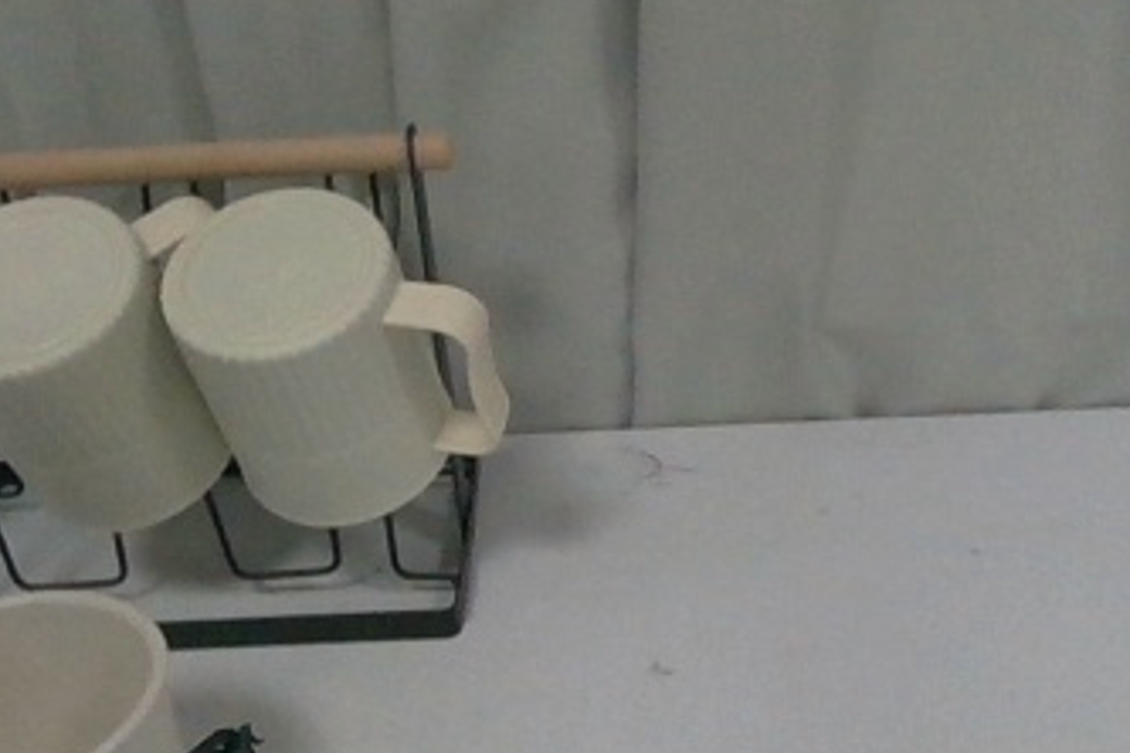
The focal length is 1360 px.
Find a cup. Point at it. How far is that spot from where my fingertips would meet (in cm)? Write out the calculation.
Where the fingertips would meet: pixel (752, 737), depth ~ 10.0 cm
Cup: pixel (300, 330), depth ~ 41.5 cm
Ahead = object depth - fingertip depth = 41.5 - 10.0 = 31.5 cm
Right of the fingertips ~ -11.4 cm
Down from the fingertips ~ -5.4 cm
Straight-line distance = sqrt(ahead**2 + right**2 + down**2) = sqrt(31.5**2 + (-11.4)**2 + (-5.4)**2) = 33.9 cm
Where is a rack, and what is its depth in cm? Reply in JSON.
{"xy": [408, 578], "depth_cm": 53.1}
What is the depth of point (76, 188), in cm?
48.2
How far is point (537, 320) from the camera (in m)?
0.599
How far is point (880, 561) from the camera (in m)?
0.550
